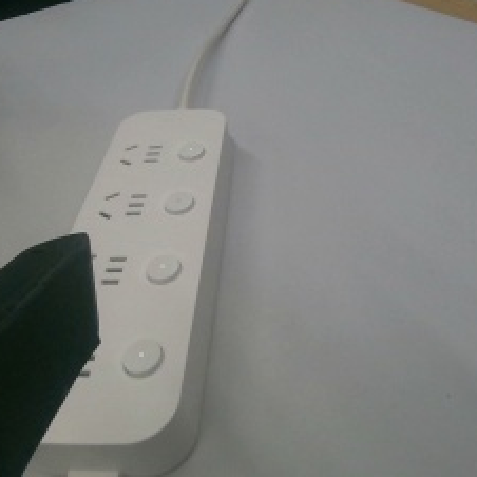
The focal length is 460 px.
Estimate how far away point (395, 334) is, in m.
0.206
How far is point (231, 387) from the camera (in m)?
0.192
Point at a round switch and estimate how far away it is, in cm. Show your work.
Position in the image: (142, 357)
Opposite edges: (123, 358), (161, 358)
Size in pixels = 161 - 123 = 38 px
True size ≈ 1.4 cm
Depth = focal length × true size / size in pixels = 460 × 1.4 / 38 = 16.9 cm
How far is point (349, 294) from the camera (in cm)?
22.2
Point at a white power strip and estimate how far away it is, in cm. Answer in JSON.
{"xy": [123, 429], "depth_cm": 15.1}
